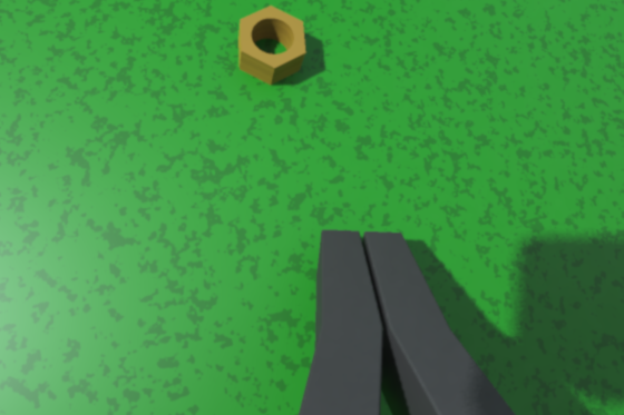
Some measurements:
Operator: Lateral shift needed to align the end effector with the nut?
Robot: 1.9 cm to the left
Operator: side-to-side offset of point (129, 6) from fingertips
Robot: 5.8 cm to the left
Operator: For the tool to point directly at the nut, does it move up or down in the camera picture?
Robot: up
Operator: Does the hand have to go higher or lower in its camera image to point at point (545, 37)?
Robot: up
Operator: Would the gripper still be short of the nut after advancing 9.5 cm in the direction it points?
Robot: no
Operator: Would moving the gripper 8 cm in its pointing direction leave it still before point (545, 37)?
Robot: no
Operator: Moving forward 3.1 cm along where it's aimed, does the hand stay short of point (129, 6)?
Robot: yes
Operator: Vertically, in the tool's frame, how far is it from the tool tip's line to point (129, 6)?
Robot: 4.4 cm up
